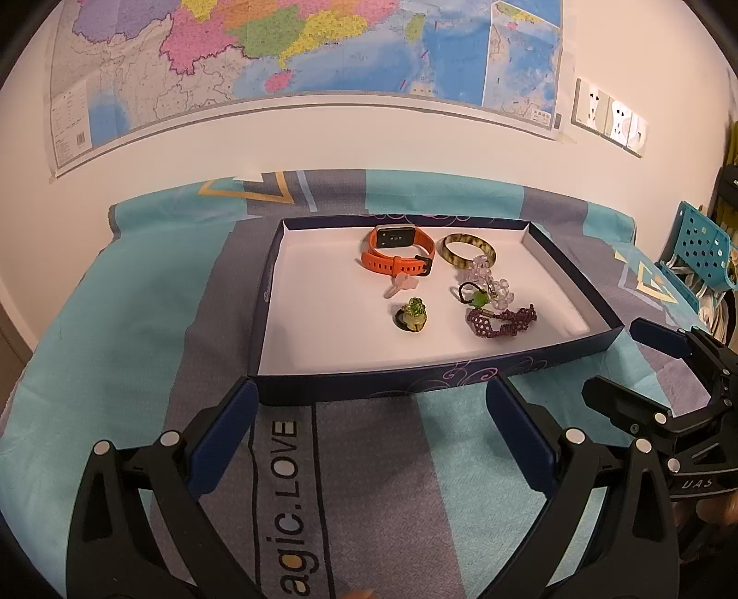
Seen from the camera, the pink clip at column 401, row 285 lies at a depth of 23.8 centimeters.
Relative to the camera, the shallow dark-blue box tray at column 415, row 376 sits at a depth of 15.3 centimeters.
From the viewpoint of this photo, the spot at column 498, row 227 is 31.1 centimeters away.
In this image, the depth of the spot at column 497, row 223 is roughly 30.6 centimeters.
